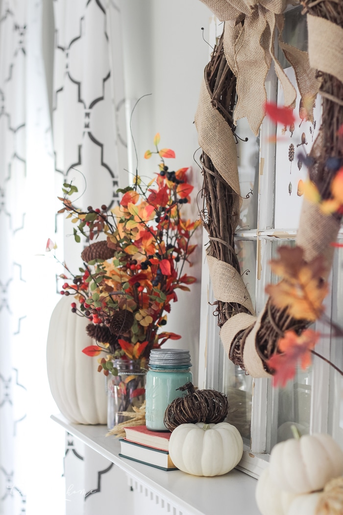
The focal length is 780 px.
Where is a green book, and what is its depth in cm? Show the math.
Pixel: (146, 455)
Opposite edges: (120, 446), (177, 469)
Size in pixels = √((177 − 120)² + (469 − 446)²) = 61 px
Physical size ≈ 10.2 cm
Depth = focal length × physical size / size in pixels = 780 × 10.2 / 61 = 130.4 cm
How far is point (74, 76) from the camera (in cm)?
174.3
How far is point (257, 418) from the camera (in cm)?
124.7
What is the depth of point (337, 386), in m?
1.140
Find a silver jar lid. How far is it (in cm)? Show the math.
Pixel: (169, 357)
Opposite edges: (149, 357), (190, 358)
Size in pixels = √((190 − 149)² + (358 − 357)²) = 41 px
Physical size ≈ 7.0 cm
Depth = focal length × physical size / size in pixels = 780 × 7.0 / 41 = 133.2 cm
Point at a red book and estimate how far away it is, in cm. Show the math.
Pixel: (148, 437)
Opposite edges: (125, 431), (168, 442)
Size in pixels = √((168 − 125)² + (442 − 431)²) = 44 px
Physical size ≈ 7.5 cm
Depth = focal length × physical size / size in pixels = 780 × 7.5 / 44 = 133.0 cm
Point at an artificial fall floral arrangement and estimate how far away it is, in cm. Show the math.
Pixel: (131, 263)
Opposite edges: (106, 374), (158, 135)
Size in pixels = √((158 − 106)² + (374 − 135)²) = 245 px
Physical size ≈ 45.3 cm
Depth = focal length × physical size / size in pixels = 780 × 45.3 / 245 = 144.2 cm
